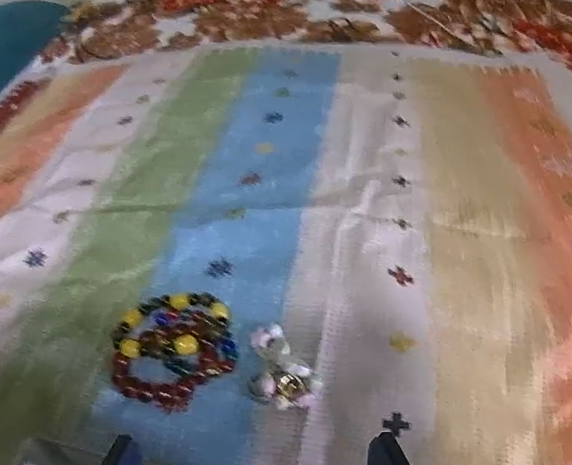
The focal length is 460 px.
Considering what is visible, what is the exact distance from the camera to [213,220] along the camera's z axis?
15.76 inches

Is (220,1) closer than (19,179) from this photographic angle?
No

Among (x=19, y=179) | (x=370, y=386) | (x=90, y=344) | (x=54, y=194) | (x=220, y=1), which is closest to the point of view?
(x=370, y=386)

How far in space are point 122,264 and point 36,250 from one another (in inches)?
4.16

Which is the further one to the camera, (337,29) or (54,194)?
(337,29)

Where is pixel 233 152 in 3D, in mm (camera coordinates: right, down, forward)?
(-54, -86, 483)

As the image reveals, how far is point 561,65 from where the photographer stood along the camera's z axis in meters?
0.62

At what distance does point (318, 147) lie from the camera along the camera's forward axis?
471 mm

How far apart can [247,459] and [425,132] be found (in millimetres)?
378

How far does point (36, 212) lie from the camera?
447 mm

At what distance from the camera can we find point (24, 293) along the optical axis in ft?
1.18

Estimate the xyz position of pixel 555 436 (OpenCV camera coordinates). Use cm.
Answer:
(17.5, 11.9, 23.5)

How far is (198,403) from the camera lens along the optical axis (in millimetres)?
276

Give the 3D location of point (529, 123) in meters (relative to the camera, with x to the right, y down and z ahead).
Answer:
(0.300, -0.149, 0.508)

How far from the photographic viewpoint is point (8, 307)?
347 millimetres

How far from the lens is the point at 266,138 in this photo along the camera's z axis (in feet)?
1.62

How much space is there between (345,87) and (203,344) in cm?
39.5

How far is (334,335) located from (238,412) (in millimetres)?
82

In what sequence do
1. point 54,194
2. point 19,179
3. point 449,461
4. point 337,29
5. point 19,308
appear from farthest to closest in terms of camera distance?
point 337,29
point 19,179
point 54,194
point 19,308
point 449,461

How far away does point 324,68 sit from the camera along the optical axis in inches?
24.36

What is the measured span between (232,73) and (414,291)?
0.44 meters

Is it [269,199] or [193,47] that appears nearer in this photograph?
[269,199]

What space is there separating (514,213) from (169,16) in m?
0.76
